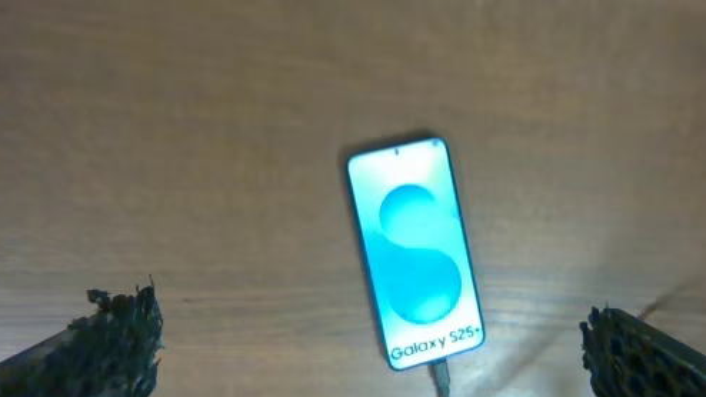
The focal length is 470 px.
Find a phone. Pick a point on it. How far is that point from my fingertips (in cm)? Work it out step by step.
Where the fingertips would meet: pixel (377, 330), depth ≈ 9.5 cm
Phone: pixel (402, 179), depth ≈ 32.8 cm
Forward = object depth - fingertip depth = 32.8 - 9.5 = 23.3 cm
Right of the fingertips ≈ 1.5 cm
Down from the fingertips ≈ -2.5 cm
Straight-line distance = √(forward² + right² + down²) = √(23.3² + 1.5² + (-2.5)²) = 23.5 cm
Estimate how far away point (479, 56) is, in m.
0.352
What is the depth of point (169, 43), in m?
0.306
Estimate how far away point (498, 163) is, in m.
0.355
